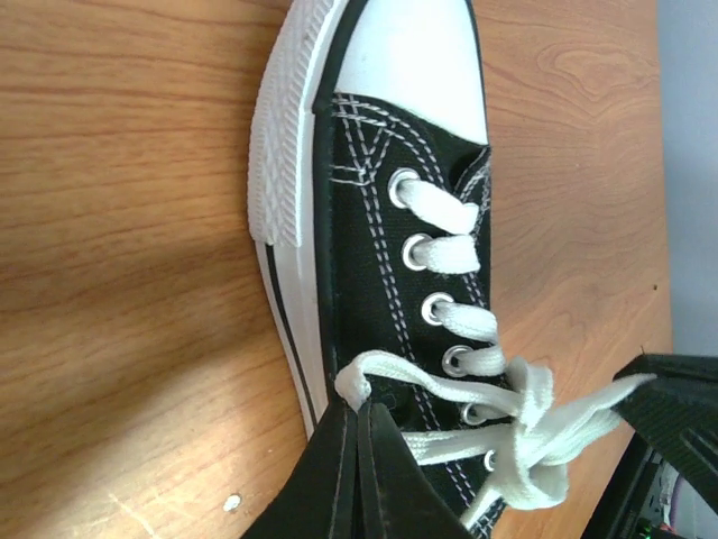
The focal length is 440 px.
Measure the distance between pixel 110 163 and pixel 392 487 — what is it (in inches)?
3.45

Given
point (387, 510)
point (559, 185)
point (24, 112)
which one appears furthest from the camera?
point (559, 185)

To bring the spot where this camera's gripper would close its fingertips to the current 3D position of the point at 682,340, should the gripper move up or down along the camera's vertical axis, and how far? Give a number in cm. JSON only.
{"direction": "down", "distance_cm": 5.3}

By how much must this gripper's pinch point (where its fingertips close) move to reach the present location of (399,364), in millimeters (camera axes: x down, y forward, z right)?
(-14, 1, 9)

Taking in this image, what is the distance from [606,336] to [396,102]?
317 mm

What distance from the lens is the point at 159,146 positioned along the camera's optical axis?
10.4 cm

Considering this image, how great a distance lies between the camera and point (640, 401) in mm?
117

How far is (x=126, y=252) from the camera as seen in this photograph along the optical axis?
99mm

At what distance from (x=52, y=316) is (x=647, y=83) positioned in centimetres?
53.5

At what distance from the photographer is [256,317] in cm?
12.2

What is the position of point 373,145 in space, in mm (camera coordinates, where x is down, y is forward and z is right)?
(-29, 101, 4)

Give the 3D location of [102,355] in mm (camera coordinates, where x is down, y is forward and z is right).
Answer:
(18, 95, -55)

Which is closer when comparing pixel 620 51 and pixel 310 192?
pixel 310 192

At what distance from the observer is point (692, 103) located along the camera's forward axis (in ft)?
1.616

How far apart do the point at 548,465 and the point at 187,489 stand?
0.091 m

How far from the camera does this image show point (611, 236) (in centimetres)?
35.1

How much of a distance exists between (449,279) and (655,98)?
48.9cm

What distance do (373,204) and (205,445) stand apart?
0.074 m

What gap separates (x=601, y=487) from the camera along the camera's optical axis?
336 mm

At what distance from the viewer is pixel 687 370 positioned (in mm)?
118

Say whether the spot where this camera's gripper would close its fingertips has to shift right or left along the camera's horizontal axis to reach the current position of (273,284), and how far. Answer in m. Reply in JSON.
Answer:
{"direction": "left", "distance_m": 0.022}

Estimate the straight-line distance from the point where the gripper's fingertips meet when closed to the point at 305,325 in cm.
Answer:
2.9

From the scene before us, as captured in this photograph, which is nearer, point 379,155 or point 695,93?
point 379,155

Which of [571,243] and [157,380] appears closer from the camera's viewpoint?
[157,380]

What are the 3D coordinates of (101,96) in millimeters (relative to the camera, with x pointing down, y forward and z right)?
(-38, 95, -55)

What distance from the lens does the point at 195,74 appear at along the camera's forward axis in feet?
0.360

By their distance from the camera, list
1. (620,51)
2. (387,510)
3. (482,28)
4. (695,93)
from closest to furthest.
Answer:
(387,510)
(482,28)
(620,51)
(695,93)
